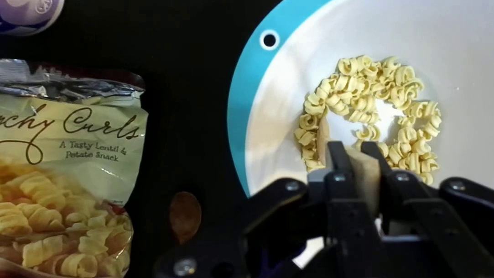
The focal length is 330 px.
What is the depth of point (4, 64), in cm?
36.6
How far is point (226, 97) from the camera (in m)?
0.419
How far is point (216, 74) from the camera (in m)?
0.414
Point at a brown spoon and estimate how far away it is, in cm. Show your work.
Pixel: (184, 216)
Edges: (169, 217), (201, 217)
Size in pixels = 201 - 169 = 32 px
True size: about 4.2 cm
Distance from the camera = focal length * true size / size in pixels = 330 * 4.2 / 32 = 43.3 cm
